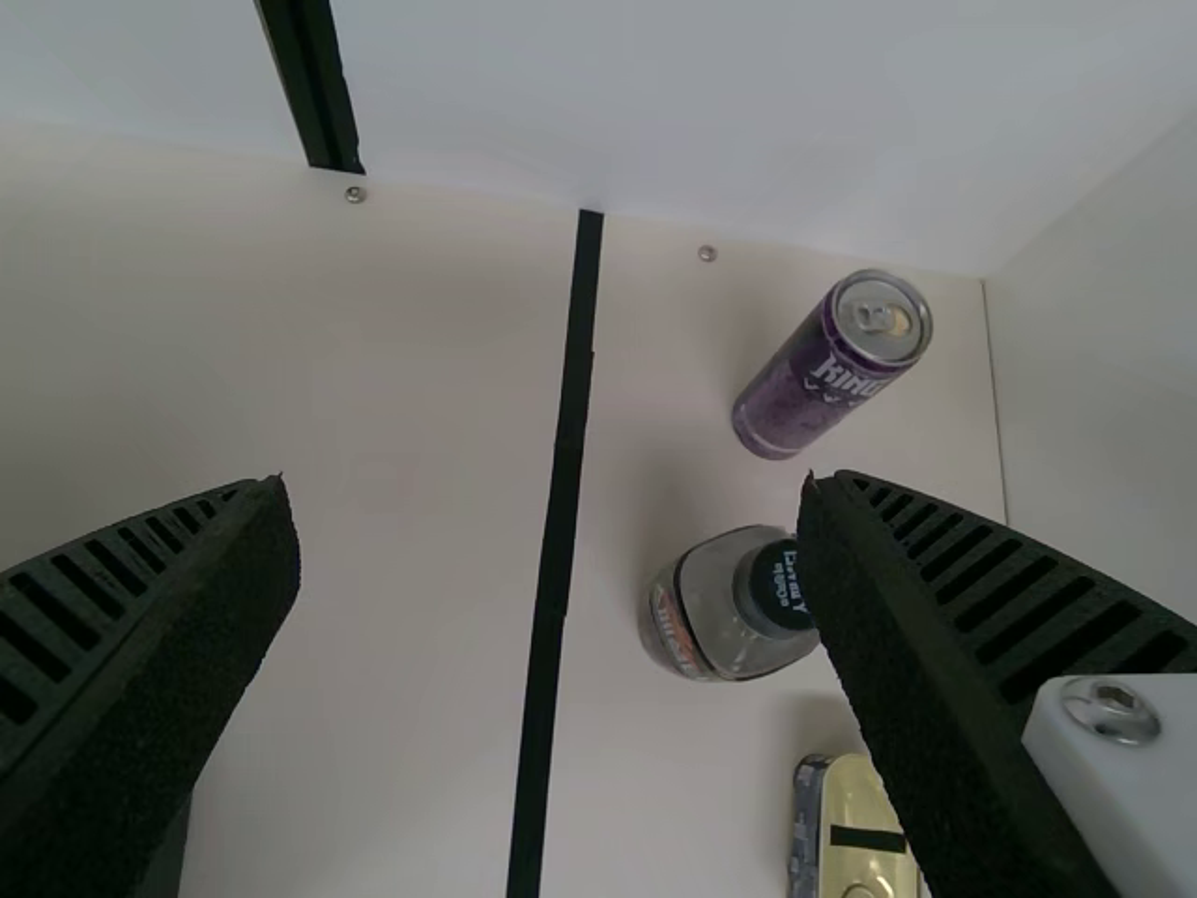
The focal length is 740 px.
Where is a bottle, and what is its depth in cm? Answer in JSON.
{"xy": [728, 608], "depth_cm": 31.9}
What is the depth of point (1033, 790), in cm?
5.9
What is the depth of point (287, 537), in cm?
11.2
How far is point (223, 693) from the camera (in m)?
0.090
